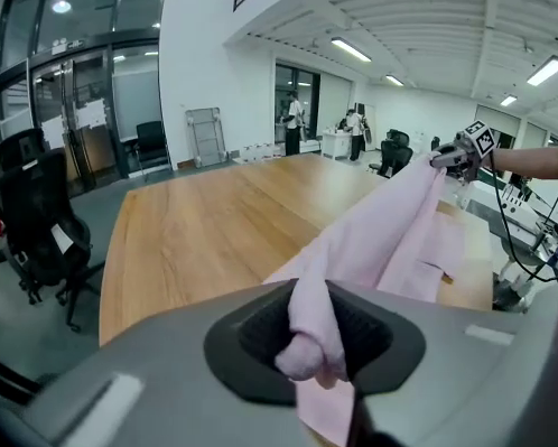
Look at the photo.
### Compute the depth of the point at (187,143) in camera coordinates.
Depth: 291.6 centimetres.

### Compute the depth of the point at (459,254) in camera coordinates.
Depth: 27.6 centimetres.

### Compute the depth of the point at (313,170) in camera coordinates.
Depth: 73.9 centimetres.

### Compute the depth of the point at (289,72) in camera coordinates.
Depth: 326.1 centimetres.

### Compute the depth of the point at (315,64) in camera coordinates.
Depth: 328.1 centimetres.

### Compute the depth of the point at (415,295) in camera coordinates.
Depth: 23.5 centimetres.

